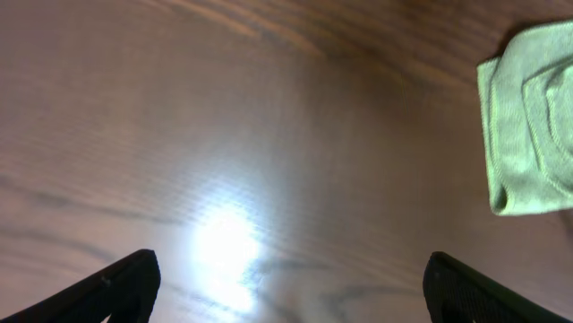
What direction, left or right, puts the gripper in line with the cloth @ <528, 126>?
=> right
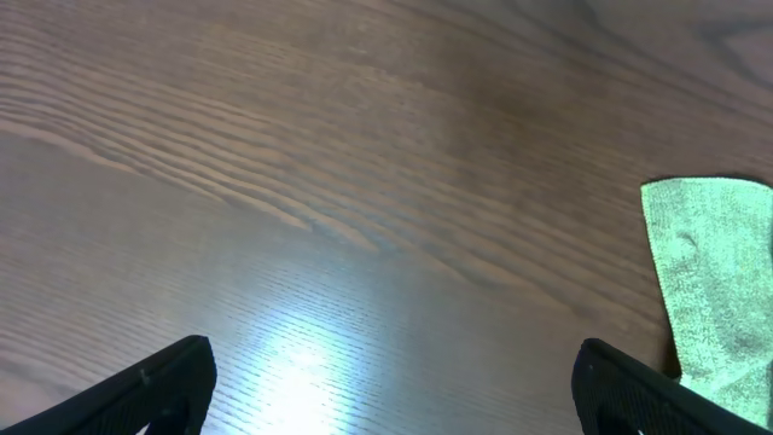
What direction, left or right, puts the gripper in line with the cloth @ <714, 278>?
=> right
